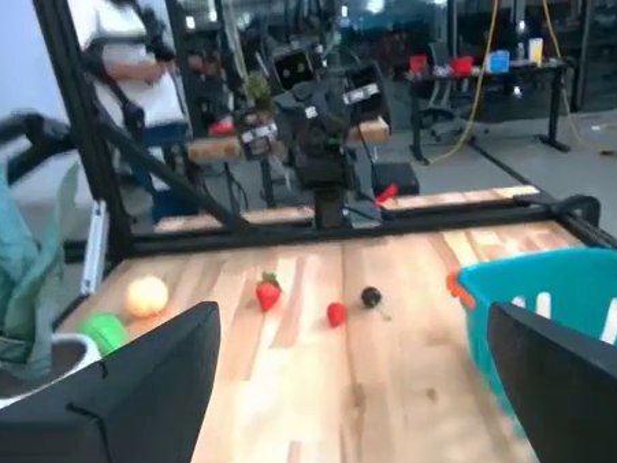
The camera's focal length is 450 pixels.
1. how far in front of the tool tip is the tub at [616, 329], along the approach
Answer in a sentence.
The gripper's remaining advance to be level with the tub at [616, 329] is 260 mm.
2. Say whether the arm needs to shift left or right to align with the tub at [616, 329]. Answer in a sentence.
With respect to the fingers, the tub at [616, 329] is located on the right.
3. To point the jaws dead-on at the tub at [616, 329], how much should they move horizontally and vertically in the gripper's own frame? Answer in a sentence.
Aligning the claw with the tub at [616, 329] in the tool frame takes 259 mm right and 163 mm down.
